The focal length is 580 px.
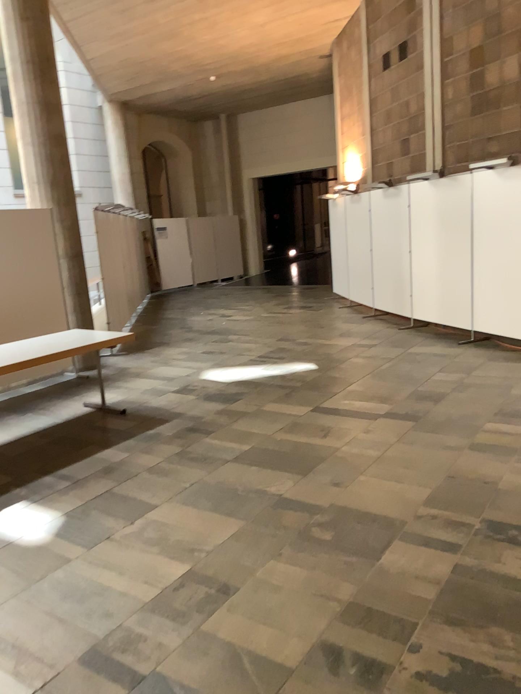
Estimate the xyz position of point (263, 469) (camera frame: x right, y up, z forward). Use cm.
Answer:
(3, -85, 378)

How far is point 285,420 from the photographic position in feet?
15.3

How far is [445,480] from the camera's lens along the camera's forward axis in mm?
3400

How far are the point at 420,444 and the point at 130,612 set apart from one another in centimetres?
228

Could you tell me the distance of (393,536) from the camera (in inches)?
112

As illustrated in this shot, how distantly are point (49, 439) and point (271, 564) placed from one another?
257 cm

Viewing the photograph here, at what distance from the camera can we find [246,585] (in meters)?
2.55

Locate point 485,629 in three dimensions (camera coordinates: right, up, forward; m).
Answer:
(0.85, -1.09, 2.17)

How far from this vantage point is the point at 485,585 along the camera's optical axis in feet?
7.97

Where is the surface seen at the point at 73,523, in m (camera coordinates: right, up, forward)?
(-1.05, -1.04, 3.25)

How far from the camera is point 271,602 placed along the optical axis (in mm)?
2428

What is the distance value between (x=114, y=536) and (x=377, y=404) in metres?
2.56

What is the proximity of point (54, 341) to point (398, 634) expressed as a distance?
3590 mm

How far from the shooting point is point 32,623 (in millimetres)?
2416

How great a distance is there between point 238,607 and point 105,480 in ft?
5.49

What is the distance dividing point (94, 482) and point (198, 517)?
0.92m

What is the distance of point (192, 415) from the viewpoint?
4961 millimetres

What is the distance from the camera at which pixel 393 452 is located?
3850mm
